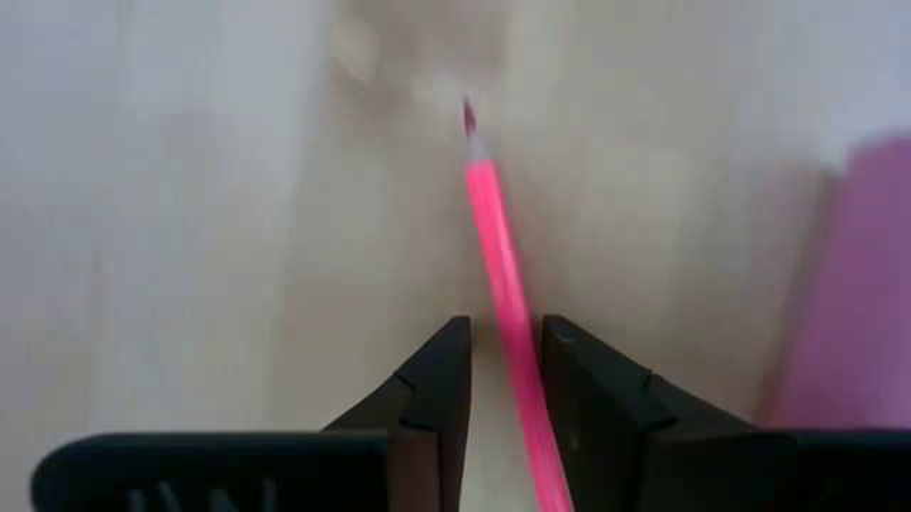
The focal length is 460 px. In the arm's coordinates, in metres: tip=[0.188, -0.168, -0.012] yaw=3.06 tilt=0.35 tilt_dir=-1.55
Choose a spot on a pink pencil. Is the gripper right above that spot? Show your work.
Pink pencil: pixel (500, 278)
Going straight down, the gripper lands at: (502, 341)
Error right in the picture: about 0.000 m
Error up in the picture: about 0.016 m
Picture right, in the arm's axes = (cos(yaw), sin(yaw)) = (cos(3.06), sin(3.06)) = (-0.997, 0.082)
Picture up, in the arm's axes = (-sin(yaw), cos(yaw)) = (-0.082, -0.997)
Move = error right * picture right + error up * picture up = 0.000 * (-0.997, 0.082) + 0.016 * (-0.082, -0.997) = (-0.001, -0.016) m
Goal = tip + move = (0.188, -0.168) + (-0.001, -0.016) = (0.187, -0.184) m
Length of the move = sqrt((-0.001)^2 + (-0.016)^2) = 0.016 m
Lined up (within 0.02 m)? 0.016 < 0.02, so yes
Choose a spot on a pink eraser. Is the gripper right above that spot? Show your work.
Pink eraser: pixel (854, 285)
Going straight down, the gripper lands at: (502, 341)
Error right in the picture: about 0.079 m
Error up in the picture: about 0.013 m
Picture right, in the arm's axes = (cos(yaw), sin(yaw)) = (cos(3.06), sin(3.06)) = (-0.997, 0.082)
Picture up, in the arm's axes = (-sin(yaw), cos(yaw)) = (-0.082, -0.997)
Move = error right * picture right + error up * picture up = 0.079 * (-0.997, 0.082) + 0.013 * (-0.082, -0.997) = (-0.080, -0.006) m
Goal = tip + move = (0.188, -0.168) + (-0.080, -0.006) = (0.108, -0.174) m
Length of the move = sqrt((-0.080)^2 + (-0.006)^2) = 0.080 m
Lined up (within 0.02 m)? 0.080 >= 0.02, so no
